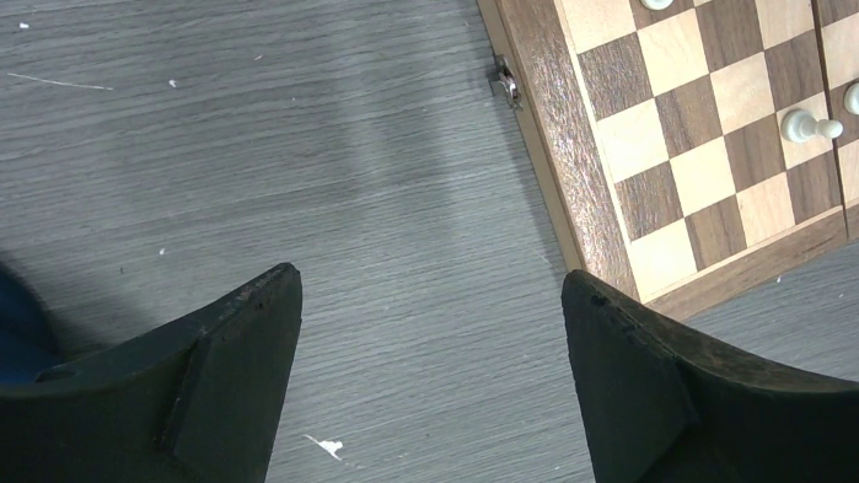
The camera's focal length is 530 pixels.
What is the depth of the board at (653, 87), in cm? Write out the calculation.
Actual size ≈ 14.8 cm
Edge pixels: (523, 131), (816, 33)
Size in pixels = √((816 − 523)² + (131 − 33)²) = 309 px
Depth = focal length × actual size ÷ size in pixels = 530 × 14.8 ÷ 309 = 25.4 cm
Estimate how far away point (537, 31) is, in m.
0.222
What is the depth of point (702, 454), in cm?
7.0
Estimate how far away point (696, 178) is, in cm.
25.3
